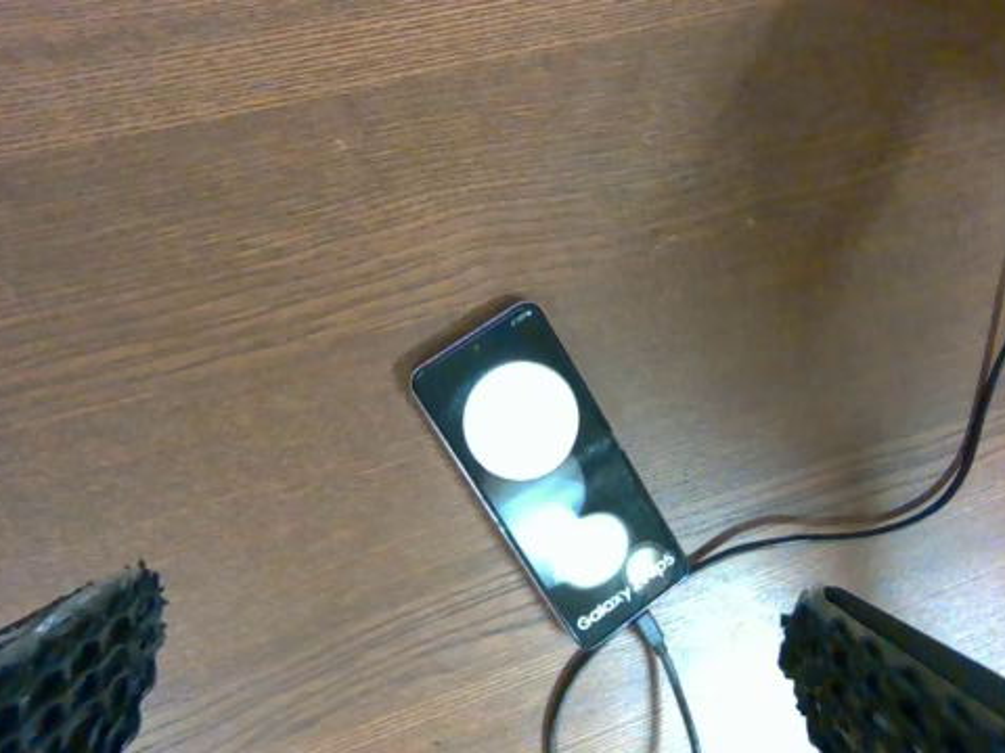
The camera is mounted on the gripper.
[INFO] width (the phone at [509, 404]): 2.7 in
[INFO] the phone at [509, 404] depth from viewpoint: 12.5 in
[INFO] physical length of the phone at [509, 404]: 6.4 in
